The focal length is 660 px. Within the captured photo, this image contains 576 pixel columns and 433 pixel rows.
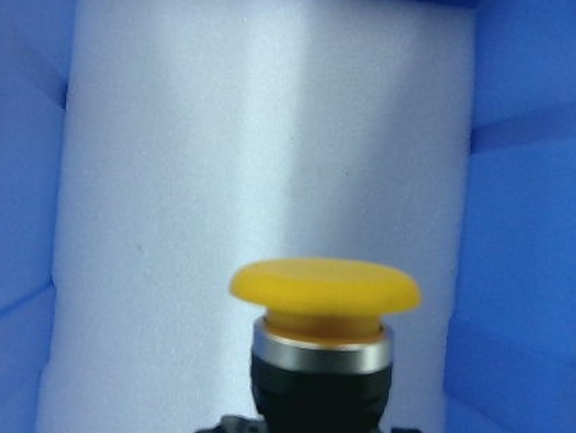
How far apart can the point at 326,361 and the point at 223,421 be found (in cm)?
3.2

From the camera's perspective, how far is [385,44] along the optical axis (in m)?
0.288

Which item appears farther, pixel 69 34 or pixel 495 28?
pixel 495 28

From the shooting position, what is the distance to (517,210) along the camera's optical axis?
25.2 cm

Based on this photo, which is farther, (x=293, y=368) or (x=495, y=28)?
(x=495, y=28)

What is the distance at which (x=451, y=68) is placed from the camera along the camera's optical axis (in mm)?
292

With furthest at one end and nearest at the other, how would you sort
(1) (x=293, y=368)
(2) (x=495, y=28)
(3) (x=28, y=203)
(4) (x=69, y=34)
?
(2) (x=495, y=28) > (4) (x=69, y=34) > (3) (x=28, y=203) > (1) (x=293, y=368)

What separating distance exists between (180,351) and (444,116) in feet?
0.500

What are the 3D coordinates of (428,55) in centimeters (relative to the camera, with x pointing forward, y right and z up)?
(29.0, 6.1, 7.0)

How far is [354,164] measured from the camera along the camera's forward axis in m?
0.285

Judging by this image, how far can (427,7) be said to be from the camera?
29.1cm

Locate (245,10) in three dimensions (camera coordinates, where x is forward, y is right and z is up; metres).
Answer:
(0.278, -0.018, 0.087)

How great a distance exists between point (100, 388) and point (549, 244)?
0.182m

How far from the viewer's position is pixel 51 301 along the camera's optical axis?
257 millimetres

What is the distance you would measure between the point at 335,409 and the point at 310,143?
0.163 metres

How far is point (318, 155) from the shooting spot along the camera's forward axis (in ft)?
0.927

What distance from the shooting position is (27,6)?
19.6 cm

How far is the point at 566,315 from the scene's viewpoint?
21.7 centimetres

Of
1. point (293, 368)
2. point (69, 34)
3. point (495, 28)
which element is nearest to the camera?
point (293, 368)

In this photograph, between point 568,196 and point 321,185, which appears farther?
point 321,185

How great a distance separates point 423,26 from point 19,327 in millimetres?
205

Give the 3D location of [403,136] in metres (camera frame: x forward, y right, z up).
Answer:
(0.288, 0.050, 0.035)

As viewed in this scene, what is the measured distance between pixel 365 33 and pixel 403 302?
0.169m
